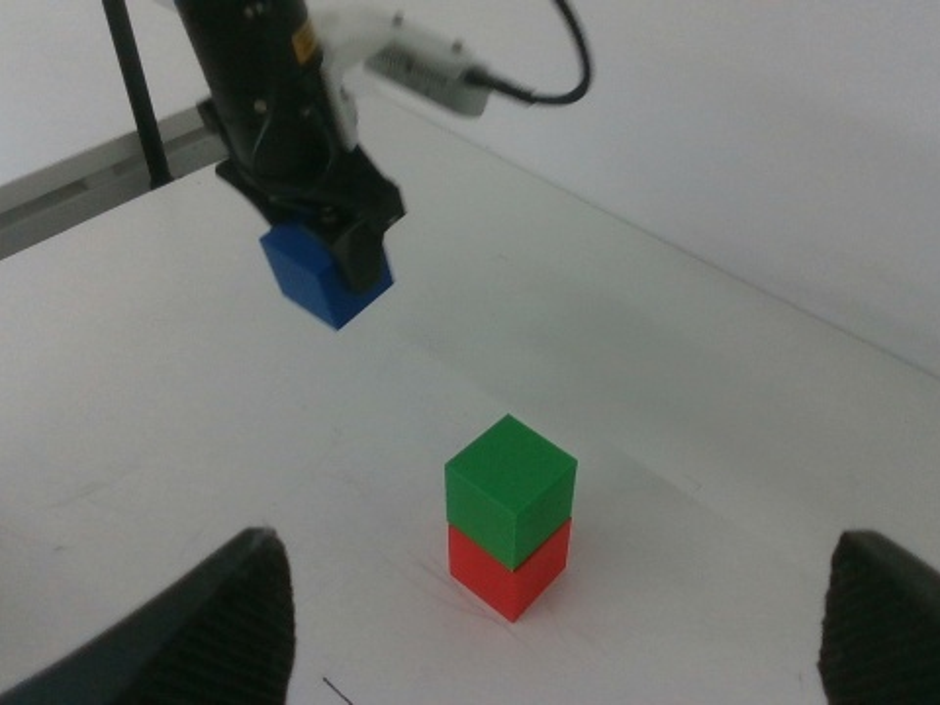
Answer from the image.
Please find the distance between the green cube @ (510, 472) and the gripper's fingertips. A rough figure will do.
Approx. 34 cm
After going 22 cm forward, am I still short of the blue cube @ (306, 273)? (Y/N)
Y
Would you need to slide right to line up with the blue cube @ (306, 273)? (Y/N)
N
